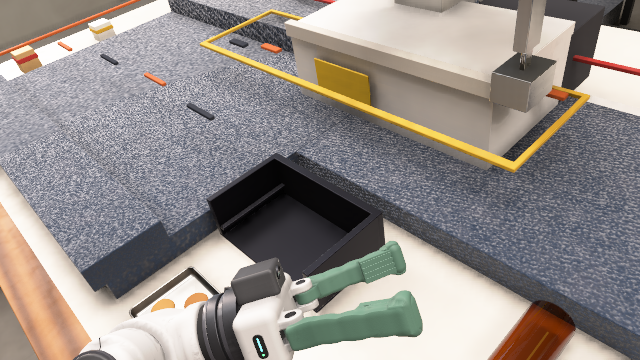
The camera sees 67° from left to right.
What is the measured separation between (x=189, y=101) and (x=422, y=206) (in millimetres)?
663

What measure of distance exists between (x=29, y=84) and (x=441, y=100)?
1.202 m

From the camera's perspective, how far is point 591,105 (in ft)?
3.024

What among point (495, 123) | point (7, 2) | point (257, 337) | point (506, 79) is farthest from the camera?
point (7, 2)

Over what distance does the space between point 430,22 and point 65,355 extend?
2.780ft

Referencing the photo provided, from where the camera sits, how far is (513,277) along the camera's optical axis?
0.674 metres

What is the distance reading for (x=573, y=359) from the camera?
611 millimetres

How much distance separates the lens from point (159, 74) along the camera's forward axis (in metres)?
1.312

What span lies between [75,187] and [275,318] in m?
0.695

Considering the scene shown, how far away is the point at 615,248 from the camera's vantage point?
26.16 inches

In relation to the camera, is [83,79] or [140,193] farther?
[83,79]

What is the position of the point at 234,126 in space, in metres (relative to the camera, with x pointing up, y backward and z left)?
(0.117, -1.052, 0.187)

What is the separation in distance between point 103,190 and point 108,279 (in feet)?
0.615

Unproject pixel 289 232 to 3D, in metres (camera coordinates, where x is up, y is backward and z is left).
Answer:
(-0.093, -0.850, 0.054)

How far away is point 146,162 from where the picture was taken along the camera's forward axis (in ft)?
3.262

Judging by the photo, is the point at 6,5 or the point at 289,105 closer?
the point at 289,105

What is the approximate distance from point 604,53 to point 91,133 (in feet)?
4.066

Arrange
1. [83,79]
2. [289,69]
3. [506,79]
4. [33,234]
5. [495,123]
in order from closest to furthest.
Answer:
1. [506,79]
2. [495,123]
3. [33,234]
4. [289,69]
5. [83,79]

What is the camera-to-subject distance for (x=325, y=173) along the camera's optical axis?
0.907m

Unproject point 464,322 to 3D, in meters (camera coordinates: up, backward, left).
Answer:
(-0.200, -0.673, -0.202)

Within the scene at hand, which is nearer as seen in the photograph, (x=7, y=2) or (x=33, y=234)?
(x=33, y=234)

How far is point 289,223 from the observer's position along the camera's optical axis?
867 millimetres

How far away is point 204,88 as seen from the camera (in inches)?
47.63
